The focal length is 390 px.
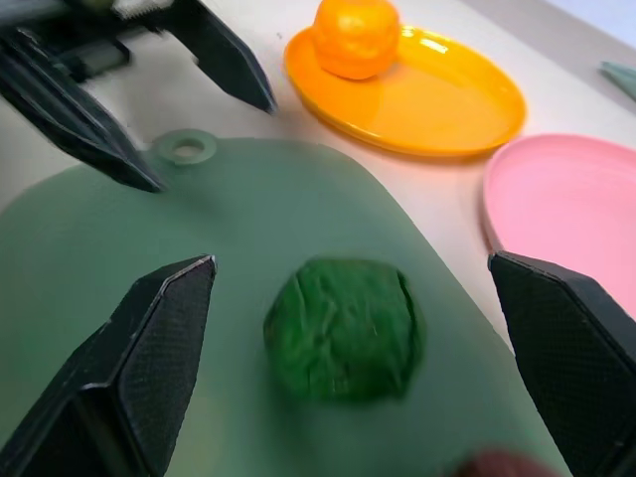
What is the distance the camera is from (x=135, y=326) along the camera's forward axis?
0.063 meters

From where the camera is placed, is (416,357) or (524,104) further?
(524,104)

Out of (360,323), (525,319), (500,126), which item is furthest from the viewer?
(500,126)

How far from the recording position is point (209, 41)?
0.194 metres

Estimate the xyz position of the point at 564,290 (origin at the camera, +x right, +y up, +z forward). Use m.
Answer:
(0.046, -0.010, 0.072)

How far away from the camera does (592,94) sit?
407mm

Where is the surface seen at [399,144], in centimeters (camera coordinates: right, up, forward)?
(5.9, 6.3, 26.6)

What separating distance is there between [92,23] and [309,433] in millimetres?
193

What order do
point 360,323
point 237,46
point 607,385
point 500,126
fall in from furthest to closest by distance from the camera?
1. point 500,126
2. point 237,46
3. point 360,323
4. point 607,385

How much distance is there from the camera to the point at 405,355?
13.7 cm

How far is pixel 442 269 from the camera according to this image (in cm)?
21.7

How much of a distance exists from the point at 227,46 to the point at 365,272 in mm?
131

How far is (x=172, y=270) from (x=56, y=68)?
0.114m

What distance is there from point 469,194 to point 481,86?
5.67 inches

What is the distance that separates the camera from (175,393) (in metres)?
0.074

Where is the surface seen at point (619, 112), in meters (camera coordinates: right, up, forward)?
(0.307, 0.125, 0.389)

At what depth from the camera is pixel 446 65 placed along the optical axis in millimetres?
369

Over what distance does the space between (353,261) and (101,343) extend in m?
0.103

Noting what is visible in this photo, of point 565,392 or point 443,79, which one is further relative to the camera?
point 443,79

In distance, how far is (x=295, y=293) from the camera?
0.140 meters

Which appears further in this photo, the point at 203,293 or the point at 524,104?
the point at 524,104

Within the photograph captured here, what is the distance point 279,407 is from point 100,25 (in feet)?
0.590

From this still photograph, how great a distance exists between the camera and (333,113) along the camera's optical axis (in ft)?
0.912
